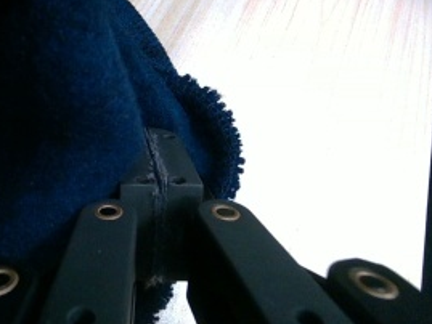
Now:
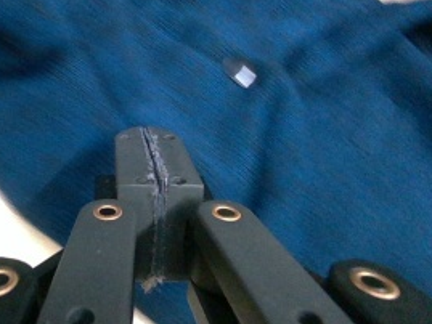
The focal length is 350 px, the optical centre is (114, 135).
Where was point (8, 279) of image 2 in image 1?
on the gripper
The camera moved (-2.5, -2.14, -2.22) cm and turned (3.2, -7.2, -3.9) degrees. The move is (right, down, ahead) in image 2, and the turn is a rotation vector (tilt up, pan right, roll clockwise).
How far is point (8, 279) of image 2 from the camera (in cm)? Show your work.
Same point in image 1: it moves with the camera, so can't triangulate
Depth by eye ≈ 5.7 cm
